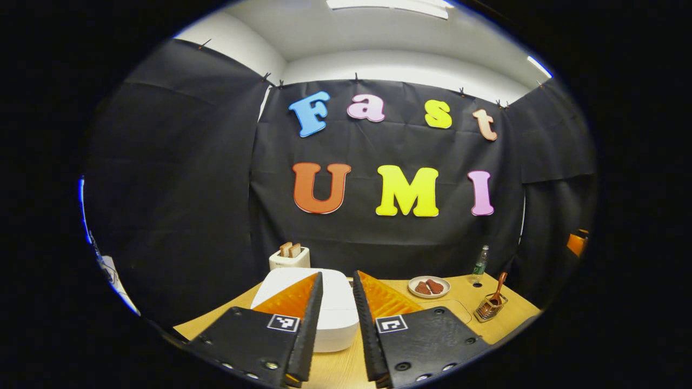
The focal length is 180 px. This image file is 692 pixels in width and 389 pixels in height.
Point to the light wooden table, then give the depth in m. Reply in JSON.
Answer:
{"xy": [459, 308], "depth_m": 0.418}

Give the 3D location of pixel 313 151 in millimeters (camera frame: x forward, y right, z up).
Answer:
(954, -183, 305)

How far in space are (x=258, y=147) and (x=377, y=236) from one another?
0.918 meters

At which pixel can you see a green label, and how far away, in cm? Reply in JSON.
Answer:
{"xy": [479, 265], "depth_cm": 58.4}

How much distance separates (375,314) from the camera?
73mm

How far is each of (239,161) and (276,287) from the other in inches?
31.85

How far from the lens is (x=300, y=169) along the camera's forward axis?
94.8cm

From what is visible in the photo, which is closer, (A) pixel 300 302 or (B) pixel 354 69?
(A) pixel 300 302

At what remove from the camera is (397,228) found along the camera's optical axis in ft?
2.859

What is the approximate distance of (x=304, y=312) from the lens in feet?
0.242

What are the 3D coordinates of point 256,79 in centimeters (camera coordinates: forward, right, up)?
(80.1, -61.5, 92.6)

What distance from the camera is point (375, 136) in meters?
0.923

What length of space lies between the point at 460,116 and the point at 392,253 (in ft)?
3.557

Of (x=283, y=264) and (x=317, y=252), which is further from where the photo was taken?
(x=317, y=252)

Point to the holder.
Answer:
(491, 308)

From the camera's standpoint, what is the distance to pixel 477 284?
55.4 centimetres

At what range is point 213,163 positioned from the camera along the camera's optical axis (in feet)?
2.231

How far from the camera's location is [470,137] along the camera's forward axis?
811 millimetres

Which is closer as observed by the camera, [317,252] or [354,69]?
[317,252]

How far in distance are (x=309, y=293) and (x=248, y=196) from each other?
99.2 cm
